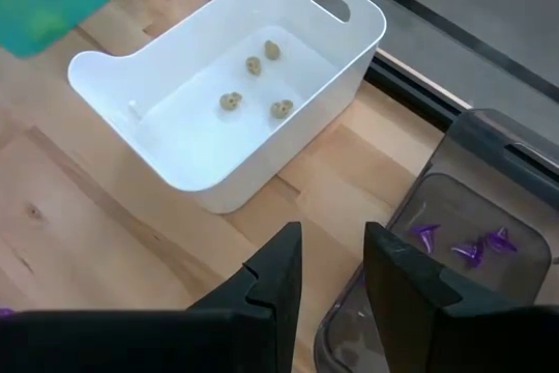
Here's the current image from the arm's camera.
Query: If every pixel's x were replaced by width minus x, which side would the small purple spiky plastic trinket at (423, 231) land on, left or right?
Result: left
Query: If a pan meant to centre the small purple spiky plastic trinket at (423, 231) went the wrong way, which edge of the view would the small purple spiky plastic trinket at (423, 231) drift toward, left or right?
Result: right
